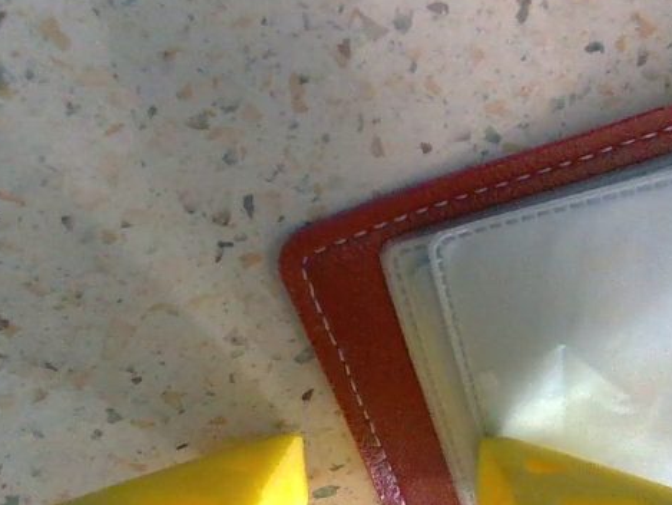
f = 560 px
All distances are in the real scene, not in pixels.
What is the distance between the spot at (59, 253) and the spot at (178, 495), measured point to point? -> ~3 centimetres
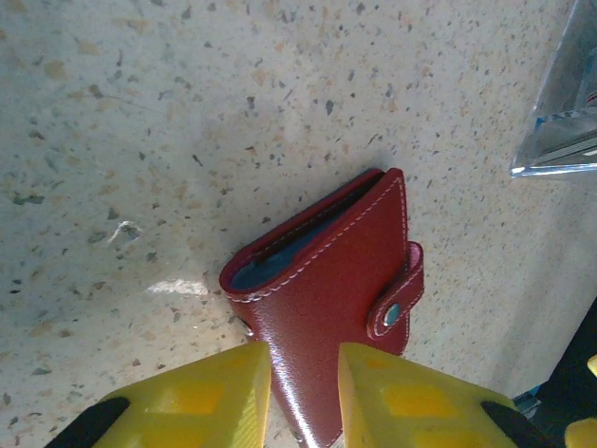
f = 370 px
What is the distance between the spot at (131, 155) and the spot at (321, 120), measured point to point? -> ~6 centimetres
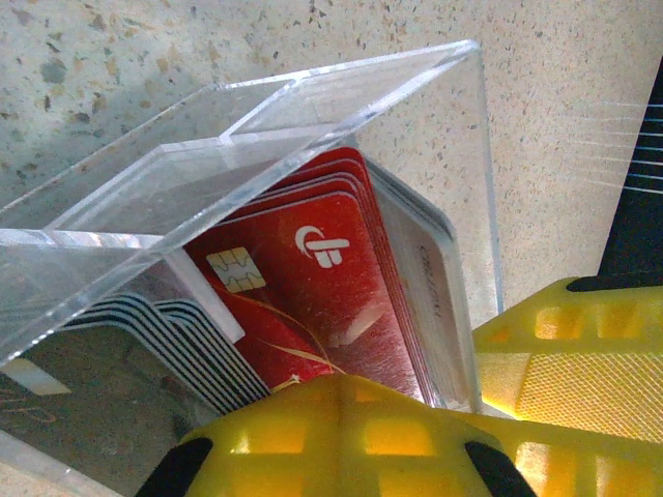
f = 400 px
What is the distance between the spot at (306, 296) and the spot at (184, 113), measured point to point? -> ~6 centimetres
